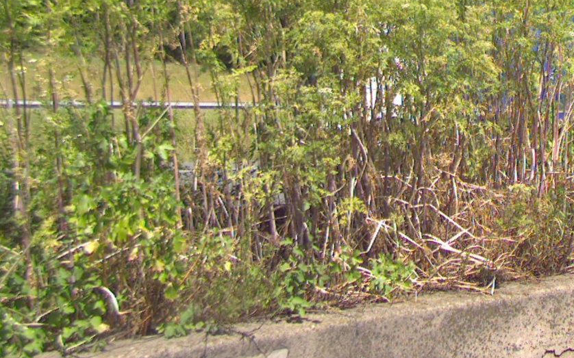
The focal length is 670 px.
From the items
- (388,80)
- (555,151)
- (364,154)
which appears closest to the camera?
(388,80)

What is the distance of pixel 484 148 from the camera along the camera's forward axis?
326 centimetres

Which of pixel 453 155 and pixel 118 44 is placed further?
pixel 453 155

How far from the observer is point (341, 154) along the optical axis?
252cm

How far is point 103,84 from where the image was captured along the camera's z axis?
2.28m

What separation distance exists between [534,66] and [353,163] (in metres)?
0.98

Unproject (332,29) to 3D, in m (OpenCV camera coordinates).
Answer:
(0.15, -0.49, 2.29)

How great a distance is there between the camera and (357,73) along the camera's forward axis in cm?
250

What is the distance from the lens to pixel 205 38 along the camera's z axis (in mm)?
2494

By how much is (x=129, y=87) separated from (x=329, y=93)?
66cm

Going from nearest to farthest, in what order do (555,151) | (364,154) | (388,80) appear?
(388,80) → (364,154) → (555,151)

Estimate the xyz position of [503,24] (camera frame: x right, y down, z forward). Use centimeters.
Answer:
(96, -66, 285)

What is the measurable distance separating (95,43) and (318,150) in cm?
85

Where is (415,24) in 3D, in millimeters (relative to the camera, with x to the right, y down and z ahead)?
(468, -546, 2416)

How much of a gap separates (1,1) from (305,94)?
938 millimetres

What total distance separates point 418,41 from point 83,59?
1.12 m

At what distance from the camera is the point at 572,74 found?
8.80 ft

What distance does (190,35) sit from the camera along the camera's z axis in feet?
7.60

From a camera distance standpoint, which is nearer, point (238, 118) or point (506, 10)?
point (238, 118)

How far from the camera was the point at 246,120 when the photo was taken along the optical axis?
7.75 ft

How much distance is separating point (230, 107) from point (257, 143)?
1.93 feet

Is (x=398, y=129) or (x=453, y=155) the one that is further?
(x=453, y=155)

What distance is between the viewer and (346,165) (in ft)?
8.82
